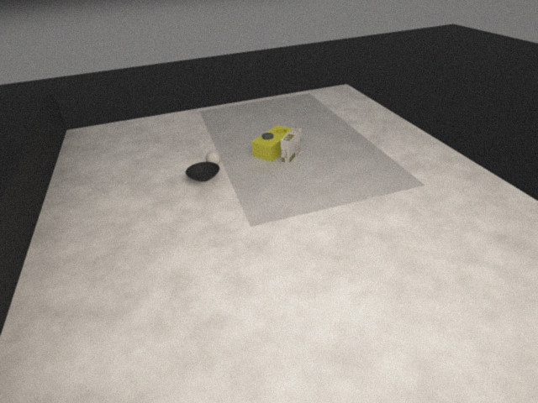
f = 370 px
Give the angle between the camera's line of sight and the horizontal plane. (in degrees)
35 degrees
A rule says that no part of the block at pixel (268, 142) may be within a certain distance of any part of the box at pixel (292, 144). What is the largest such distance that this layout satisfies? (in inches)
0.4 inches
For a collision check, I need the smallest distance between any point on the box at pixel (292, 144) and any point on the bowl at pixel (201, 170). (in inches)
6.5 inches
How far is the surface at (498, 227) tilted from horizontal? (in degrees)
0 degrees
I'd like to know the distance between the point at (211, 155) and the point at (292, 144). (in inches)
8.3 inches
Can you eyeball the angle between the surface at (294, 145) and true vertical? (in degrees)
0 degrees
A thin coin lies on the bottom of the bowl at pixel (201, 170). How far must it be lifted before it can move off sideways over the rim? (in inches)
0.7 inches
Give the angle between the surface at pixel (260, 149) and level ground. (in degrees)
90 degrees
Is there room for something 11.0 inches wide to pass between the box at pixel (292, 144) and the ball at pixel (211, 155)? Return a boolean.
False
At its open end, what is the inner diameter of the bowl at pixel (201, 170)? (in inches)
3.1 inches
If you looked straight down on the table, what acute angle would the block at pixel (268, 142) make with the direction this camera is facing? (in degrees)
37 degrees
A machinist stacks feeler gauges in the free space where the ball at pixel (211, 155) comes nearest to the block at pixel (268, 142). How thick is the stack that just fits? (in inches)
3.5 inches
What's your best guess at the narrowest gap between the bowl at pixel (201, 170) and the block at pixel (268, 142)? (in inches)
4.6 inches
